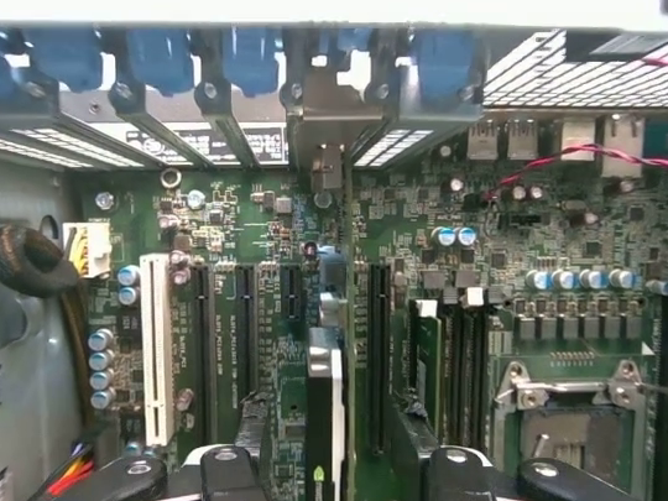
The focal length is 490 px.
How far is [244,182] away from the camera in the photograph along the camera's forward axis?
0.223 metres

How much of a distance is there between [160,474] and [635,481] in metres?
0.249

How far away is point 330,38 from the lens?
0.358 ft

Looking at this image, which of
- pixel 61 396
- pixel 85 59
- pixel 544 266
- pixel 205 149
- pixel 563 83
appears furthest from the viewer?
pixel 544 266

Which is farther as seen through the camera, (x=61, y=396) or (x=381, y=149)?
(x=61, y=396)

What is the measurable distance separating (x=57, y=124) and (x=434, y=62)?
93 millimetres

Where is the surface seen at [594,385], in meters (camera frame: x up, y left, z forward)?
(-0.065, -0.125, 0.237)

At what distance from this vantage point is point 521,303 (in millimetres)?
236

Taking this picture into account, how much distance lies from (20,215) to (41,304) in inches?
1.43

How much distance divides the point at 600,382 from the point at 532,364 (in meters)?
0.035

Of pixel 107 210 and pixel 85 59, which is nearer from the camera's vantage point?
pixel 85 59

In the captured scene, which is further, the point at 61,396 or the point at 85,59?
the point at 61,396

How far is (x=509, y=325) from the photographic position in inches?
9.30

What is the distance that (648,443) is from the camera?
245mm

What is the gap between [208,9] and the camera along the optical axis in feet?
0.243

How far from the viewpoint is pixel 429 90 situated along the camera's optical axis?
115mm

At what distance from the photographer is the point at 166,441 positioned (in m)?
0.211

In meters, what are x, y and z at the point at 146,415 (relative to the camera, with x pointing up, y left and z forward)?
(-0.074, 0.084, 0.211)

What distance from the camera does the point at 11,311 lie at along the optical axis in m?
0.173

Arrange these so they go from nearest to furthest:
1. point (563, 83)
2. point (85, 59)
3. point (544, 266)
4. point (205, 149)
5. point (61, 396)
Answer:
point (85, 59)
point (563, 83)
point (205, 149)
point (61, 396)
point (544, 266)

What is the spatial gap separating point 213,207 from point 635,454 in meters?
0.239

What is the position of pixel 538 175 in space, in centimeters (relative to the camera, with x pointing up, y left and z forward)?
(3.5, -9.5, 23.2)

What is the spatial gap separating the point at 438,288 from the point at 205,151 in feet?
0.403
